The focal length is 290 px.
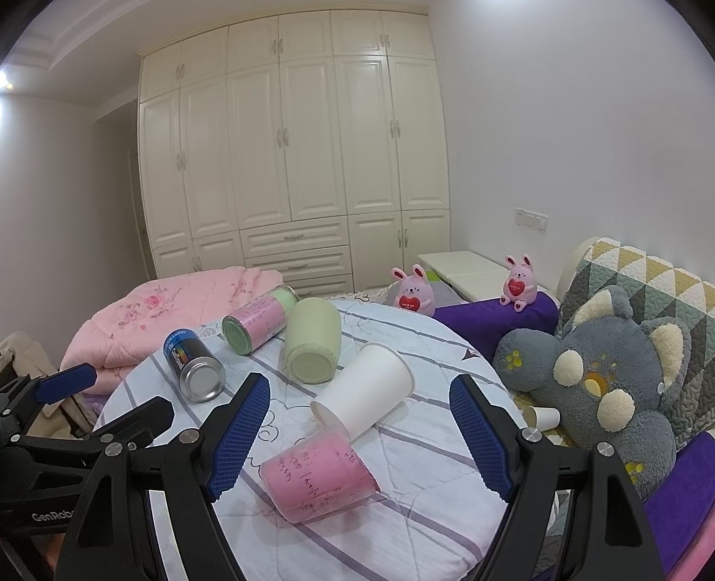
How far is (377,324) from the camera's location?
0.47 metres

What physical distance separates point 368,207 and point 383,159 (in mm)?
378

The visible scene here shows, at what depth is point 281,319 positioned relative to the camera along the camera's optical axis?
0.45 m

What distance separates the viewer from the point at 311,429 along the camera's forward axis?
0.872 feet

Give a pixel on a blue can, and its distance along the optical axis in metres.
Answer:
(193,361), 0.295 metres

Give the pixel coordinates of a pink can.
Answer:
(258, 322)

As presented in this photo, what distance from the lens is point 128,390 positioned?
1.036ft

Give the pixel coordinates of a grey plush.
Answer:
(592, 376)

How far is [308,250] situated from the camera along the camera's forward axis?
2.06 meters

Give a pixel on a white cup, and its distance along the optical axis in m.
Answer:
(364, 392), 0.247 m

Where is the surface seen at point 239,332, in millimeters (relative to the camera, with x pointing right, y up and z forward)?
(-173, -59, 393)

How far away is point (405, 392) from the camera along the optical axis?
0.884ft

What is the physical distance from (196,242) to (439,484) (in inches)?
86.91

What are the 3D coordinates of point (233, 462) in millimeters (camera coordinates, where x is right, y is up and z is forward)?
(-40, -54, 74)

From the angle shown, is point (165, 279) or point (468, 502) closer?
point (468, 502)

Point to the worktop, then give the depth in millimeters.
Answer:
[411,535], 149 millimeters

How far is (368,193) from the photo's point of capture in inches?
78.40

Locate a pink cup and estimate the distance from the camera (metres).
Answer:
(318, 473), 0.162 metres

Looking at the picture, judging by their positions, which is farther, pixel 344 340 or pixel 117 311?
pixel 117 311

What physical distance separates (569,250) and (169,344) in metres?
1.33

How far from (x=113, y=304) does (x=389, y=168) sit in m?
1.93

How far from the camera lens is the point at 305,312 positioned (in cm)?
37.5

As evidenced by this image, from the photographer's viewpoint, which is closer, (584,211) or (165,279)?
(584,211)
